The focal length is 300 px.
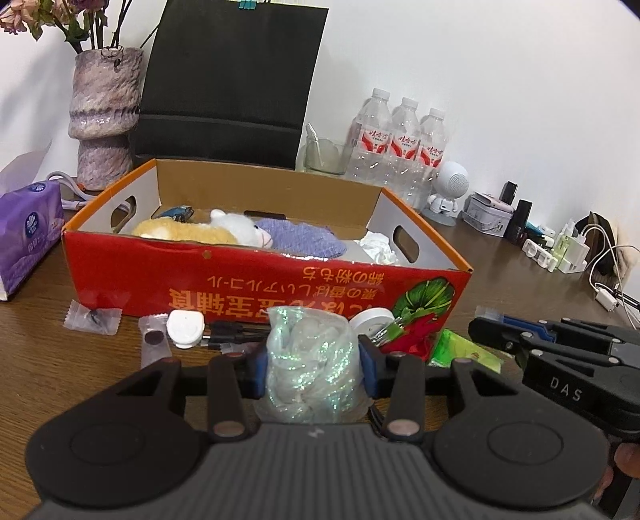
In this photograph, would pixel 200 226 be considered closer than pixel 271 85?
Yes

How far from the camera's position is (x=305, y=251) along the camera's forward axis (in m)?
0.276

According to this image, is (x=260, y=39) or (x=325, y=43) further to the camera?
(x=325, y=43)

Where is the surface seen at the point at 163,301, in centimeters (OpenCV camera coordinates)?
(-11.2, 2.4, 19.6)

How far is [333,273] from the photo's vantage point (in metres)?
0.207

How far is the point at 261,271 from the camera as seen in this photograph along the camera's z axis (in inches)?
7.73

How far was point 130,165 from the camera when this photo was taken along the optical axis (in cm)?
43.7

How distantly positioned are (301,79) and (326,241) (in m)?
0.268

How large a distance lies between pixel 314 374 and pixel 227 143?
397mm

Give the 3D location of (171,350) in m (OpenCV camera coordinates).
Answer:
(-0.104, 0.058, 0.189)

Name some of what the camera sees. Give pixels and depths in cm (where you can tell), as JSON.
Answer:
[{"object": "table", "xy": [60, 360]}, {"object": "crinkly clear bag", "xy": [310, 360]}, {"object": "purple cloth", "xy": [300, 239], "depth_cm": 29.7}, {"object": "red cardboard box", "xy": [239, 280], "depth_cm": 19.7}, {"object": "plush toy", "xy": [223, 233], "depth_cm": 23.0}]

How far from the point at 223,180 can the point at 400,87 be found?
40.4 cm

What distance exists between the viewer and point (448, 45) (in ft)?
1.505

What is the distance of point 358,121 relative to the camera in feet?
1.667

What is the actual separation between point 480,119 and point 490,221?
0.248m

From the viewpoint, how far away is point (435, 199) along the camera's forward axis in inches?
23.98

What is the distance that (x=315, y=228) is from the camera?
335 millimetres

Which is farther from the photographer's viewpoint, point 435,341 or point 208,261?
point 435,341
